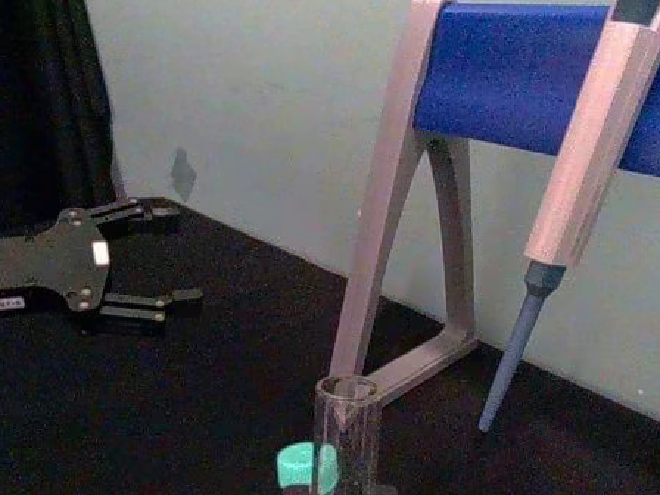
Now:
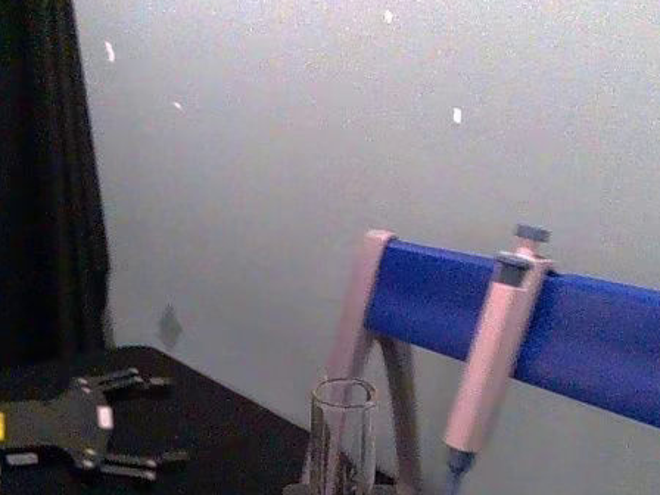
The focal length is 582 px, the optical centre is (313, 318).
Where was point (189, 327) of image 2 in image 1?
[203, 172]
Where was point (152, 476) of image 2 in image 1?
[160, 317]
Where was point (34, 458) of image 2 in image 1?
[20, 302]
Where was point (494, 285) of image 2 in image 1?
[611, 25]
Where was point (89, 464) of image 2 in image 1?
[84, 306]
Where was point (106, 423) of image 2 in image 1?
[102, 260]
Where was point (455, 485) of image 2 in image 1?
[536, 309]
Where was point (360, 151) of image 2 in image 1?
out of view
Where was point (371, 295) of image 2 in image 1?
[423, 82]
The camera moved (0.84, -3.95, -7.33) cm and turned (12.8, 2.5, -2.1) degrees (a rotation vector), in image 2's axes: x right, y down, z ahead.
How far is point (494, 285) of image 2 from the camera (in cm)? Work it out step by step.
Same point in image 1: (611, 25)
Lens distortion: small
Corrected for the turn = (611, 25) rotated by (-12.8, -2.5, 2.1) degrees = (565, 187)
Parallax in y = 187 - 285 = -98 px
Pixels from centre = 187 - 318 = -131 px
Depth = (focal length * move down - pixels from centre * move ahead) / parallax = (582 * (-3.95) - (-131) * (-7.33)) / (-98) = (-2298.9 - 960.23) / (-98) = -3259.13 / (-98) = 33.3 cm
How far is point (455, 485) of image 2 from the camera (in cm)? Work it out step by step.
Same point in image 1: (536, 309)
Lens distortion: small
Corrected for the turn = (536, 309) rotated by (-12.8, -2.5, 2.1) degrees = (510, 448)
Parallax in x = 510 - 455 = 55 px
Pixels from centre = 510 - 313 = 197 px
Depth = (focal length * move right - pixels from centre * move ahead) / parallax = (582 * 0.84 - 197 * (-7.33)) / 55 = (488.88 - (-1444.01)) / 55 = 1932.89 / 55 = 35.1 cm
